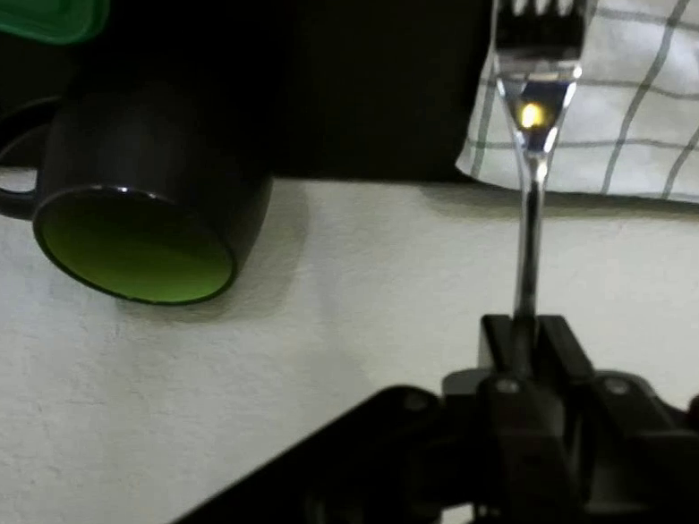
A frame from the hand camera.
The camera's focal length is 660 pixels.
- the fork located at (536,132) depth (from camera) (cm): 15.9
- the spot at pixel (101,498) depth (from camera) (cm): 31.2
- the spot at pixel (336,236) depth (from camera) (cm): 40.0
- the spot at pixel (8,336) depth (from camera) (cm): 36.2
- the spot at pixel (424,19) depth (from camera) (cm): 32.1
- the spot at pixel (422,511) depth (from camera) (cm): 12.0
